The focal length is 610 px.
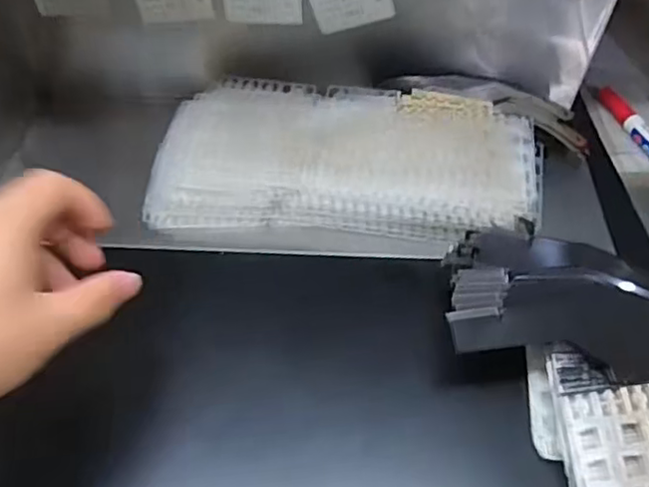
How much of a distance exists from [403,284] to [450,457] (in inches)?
4.69

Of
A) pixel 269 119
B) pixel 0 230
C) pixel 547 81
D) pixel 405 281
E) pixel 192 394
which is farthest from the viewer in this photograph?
pixel 547 81

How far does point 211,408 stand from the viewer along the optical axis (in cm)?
37.7

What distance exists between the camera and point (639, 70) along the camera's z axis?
0.578 m

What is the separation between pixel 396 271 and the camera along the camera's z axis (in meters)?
0.432

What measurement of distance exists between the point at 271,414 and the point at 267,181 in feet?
0.533

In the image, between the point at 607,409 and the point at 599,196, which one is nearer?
the point at 607,409

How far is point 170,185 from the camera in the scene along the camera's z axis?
44.6cm

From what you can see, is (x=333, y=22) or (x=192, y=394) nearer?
(x=192, y=394)

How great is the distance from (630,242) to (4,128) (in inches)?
19.39

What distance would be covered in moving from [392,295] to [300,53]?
22.1cm

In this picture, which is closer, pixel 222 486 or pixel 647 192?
pixel 222 486

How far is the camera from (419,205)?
1.413 ft

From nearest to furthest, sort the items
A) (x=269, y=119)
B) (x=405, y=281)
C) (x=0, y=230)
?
(x=0, y=230) → (x=405, y=281) → (x=269, y=119)

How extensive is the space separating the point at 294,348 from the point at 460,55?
29.2 centimetres

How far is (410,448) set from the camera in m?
0.363

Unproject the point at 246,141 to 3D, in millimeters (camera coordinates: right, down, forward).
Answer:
(-58, -77, 461)

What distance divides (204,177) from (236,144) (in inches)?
1.45

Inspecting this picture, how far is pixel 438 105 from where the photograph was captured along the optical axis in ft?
1.541

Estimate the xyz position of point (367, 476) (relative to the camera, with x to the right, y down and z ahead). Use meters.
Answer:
(0.025, 0.133, 0.351)

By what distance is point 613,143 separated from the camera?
1.707 ft

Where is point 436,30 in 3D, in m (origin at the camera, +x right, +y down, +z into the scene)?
(0.090, -0.171, 0.493)

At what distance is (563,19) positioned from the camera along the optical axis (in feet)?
1.564
